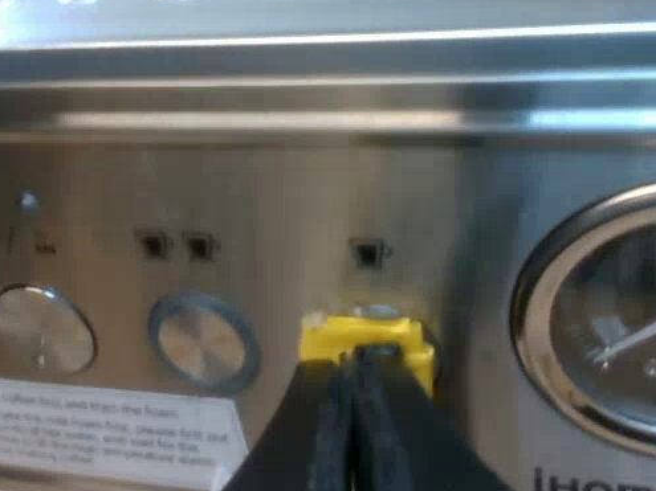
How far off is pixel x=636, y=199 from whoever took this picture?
I'd estimate 11.0 cm.
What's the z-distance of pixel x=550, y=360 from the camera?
Maybe 12.7 cm.
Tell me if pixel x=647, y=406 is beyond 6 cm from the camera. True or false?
true
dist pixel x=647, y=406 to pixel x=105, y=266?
My estimate is 9.3 cm.
